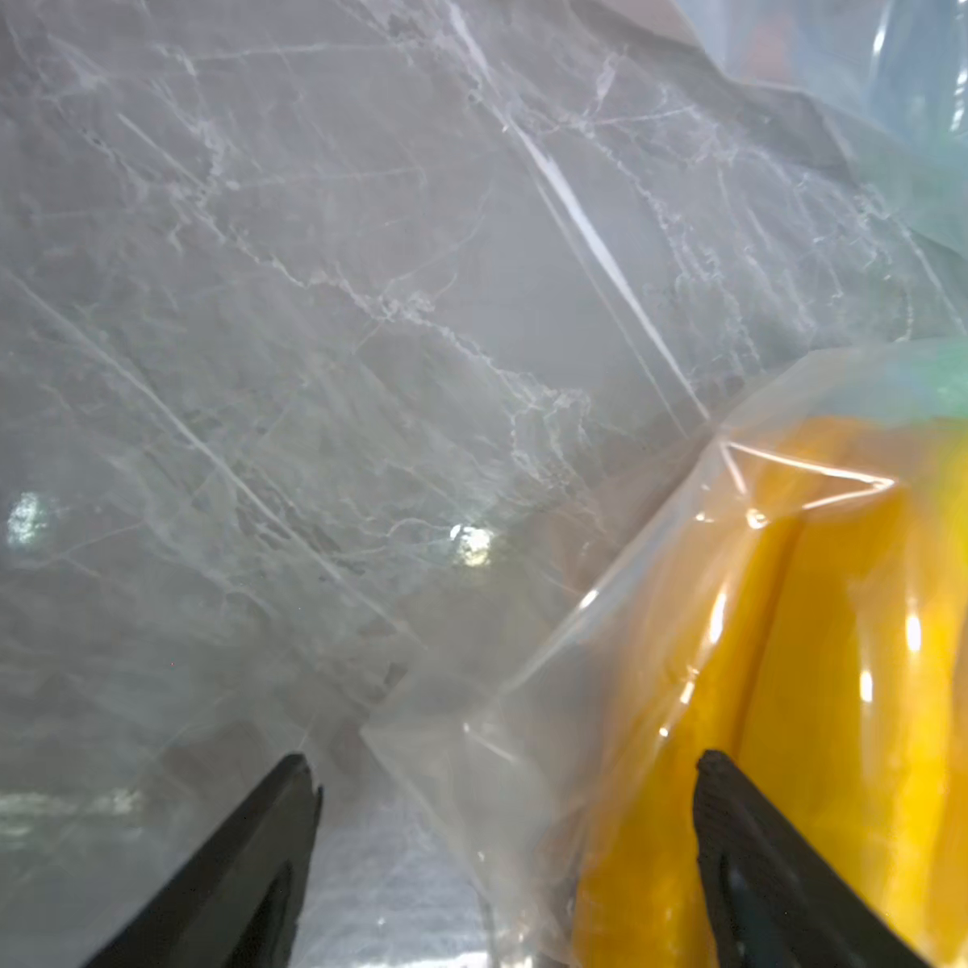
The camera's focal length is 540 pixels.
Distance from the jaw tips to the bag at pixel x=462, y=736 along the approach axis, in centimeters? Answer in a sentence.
The approach depth from the fingertips to the bag at pixel x=462, y=736 is about 3 cm.
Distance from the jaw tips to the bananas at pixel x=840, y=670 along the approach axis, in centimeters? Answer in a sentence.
The approach depth from the fingertips to the bananas at pixel x=840, y=670 is about 2 cm.
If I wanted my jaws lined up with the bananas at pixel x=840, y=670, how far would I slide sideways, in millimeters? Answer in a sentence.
Lining my fingers up with the bananas at pixel x=840, y=670 takes a sideways move of 68 mm to the right.
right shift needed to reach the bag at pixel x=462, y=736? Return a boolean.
false
